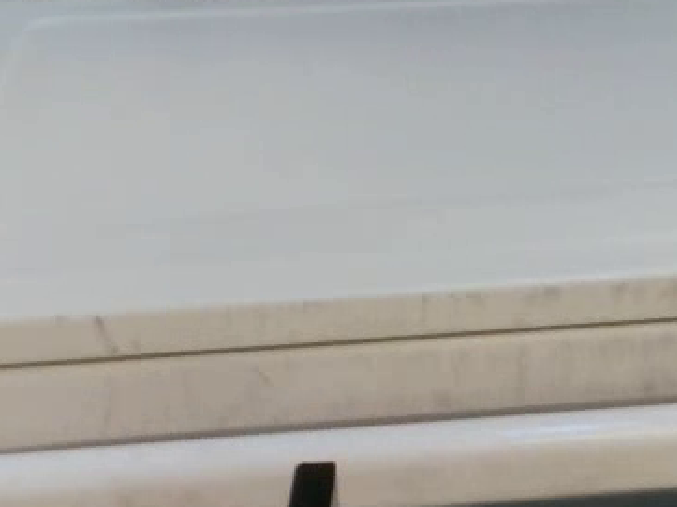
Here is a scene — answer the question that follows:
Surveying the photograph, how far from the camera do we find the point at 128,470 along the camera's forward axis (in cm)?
29.9

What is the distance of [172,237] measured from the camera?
0.366 m

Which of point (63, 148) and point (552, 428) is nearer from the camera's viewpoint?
point (552, 428)

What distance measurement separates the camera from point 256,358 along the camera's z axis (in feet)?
1.115

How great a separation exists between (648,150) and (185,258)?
0.175 m

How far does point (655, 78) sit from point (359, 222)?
0.559 feet

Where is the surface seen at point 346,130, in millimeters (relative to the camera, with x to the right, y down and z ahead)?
(3, -48, 434)

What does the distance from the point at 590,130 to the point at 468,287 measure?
0.393 feet

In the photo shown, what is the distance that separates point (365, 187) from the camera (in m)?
0.393

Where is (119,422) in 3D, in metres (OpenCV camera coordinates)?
(-0.067, 0.052, 0.343)

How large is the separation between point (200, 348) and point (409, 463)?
0.075 meters

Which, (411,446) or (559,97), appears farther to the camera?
(559,97)

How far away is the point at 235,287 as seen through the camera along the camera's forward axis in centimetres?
34.0

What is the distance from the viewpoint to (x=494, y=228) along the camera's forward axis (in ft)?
1.197

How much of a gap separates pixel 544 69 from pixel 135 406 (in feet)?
0.791

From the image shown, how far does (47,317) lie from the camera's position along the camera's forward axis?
1.082ft

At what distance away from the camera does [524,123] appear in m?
0.436

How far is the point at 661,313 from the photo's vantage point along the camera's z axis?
13.58 inches

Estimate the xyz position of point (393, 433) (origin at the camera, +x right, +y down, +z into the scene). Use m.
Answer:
(0.015, 0.050, 0.309)

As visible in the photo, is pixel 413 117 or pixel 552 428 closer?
pixel 552 428
